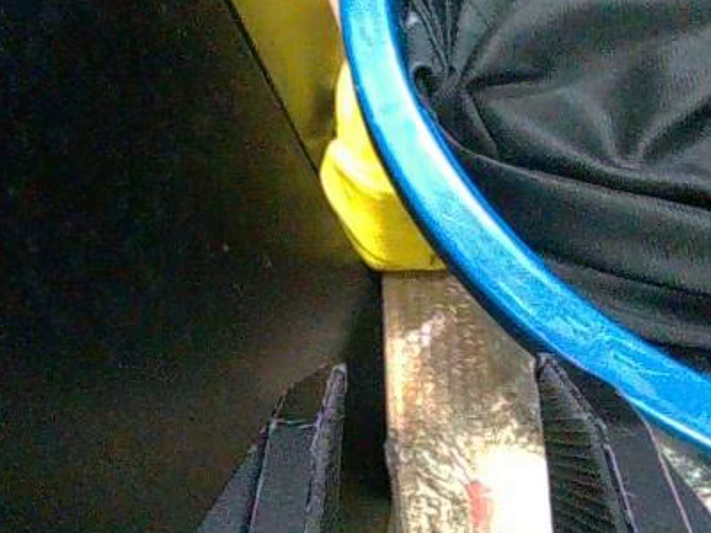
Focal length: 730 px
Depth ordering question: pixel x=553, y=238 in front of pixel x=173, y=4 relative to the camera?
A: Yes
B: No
A
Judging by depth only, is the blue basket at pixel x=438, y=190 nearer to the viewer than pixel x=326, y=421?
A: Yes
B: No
B
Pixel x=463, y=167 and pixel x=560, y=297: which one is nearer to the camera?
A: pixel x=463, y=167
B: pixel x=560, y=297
B
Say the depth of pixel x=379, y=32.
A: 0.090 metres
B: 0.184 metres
B
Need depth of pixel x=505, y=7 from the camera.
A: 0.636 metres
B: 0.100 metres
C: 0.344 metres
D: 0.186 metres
D
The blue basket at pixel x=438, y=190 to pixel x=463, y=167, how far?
0.018 metres
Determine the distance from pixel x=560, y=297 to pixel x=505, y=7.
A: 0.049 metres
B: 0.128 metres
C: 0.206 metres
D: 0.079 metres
D
